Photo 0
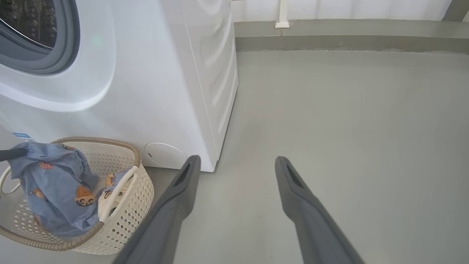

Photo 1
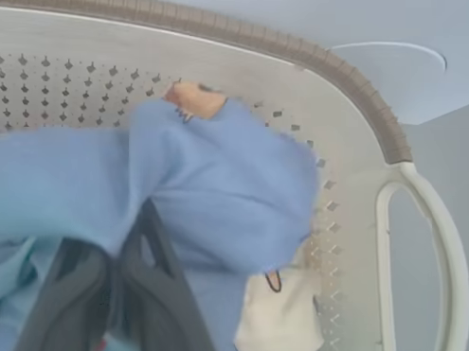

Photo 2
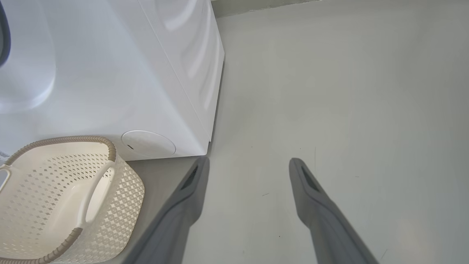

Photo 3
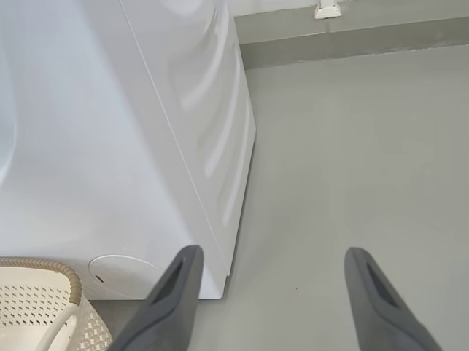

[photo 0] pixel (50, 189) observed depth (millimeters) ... 294
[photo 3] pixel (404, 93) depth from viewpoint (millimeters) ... 723
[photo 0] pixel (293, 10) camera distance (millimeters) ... 883
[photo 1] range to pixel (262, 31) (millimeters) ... 225
